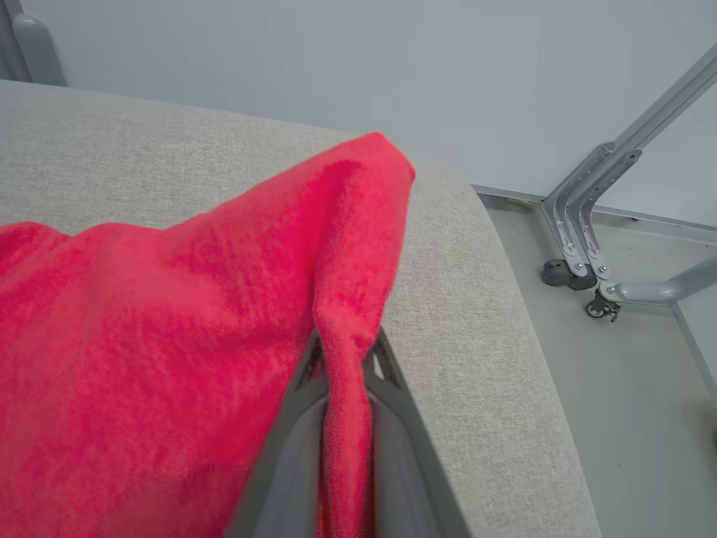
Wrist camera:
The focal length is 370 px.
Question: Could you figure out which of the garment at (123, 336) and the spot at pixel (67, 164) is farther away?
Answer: the spot at pixel (67, 164)

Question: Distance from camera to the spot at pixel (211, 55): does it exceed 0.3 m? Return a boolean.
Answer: true

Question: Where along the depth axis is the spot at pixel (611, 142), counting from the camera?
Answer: 0.702 m

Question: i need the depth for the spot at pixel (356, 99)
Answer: 0.584 m

